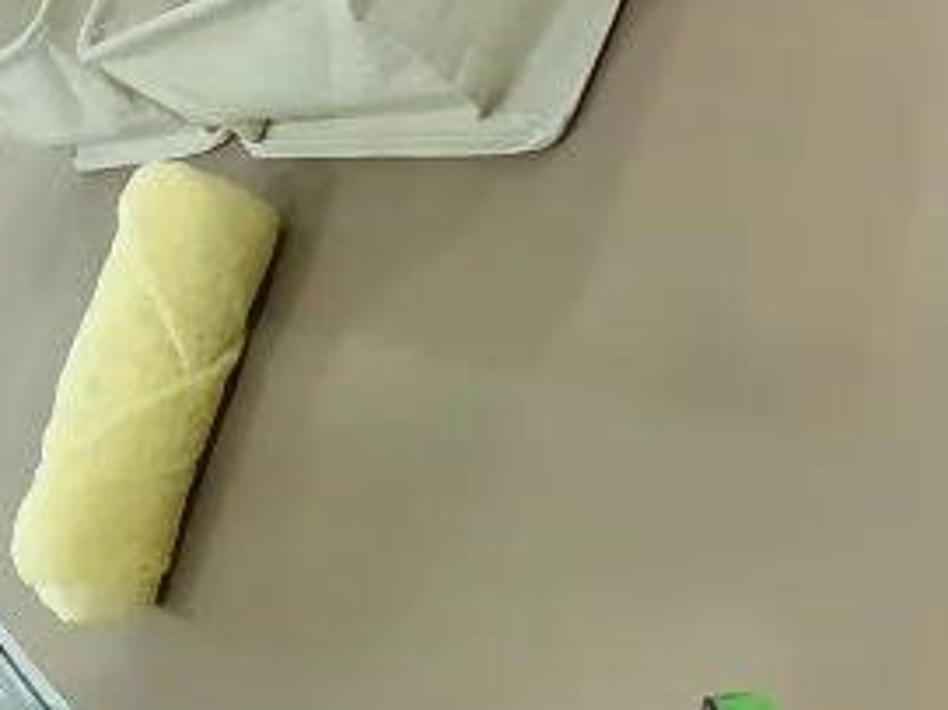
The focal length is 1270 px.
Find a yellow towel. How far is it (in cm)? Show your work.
Pixel: (166, 323)
Edges: (65, 616), (214, 175)
Apparent span = √((214 − 65)² + (616 − 175)²) = 465 px
Physical span ≈ 22.1 cm
Depth = focal length × physical span ÷ apparent span = 1270 × 22.1 ÷ 465 = 60.4 cm
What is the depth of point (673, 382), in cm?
39.4
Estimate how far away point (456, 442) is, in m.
0.471
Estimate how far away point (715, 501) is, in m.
0.364
